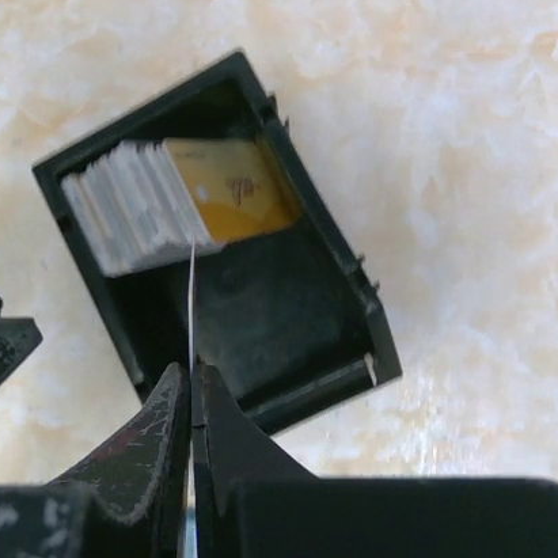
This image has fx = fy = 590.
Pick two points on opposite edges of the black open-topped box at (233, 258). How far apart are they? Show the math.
Real size ≈ 11.8 cm
Edge pixels: (107, 327), (326, 209)
Size in the image = √((326 − 107)² + (327 − 209)²) = 249 px
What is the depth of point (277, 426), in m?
0.315
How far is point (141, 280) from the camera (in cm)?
34.3
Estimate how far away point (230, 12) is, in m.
0.362
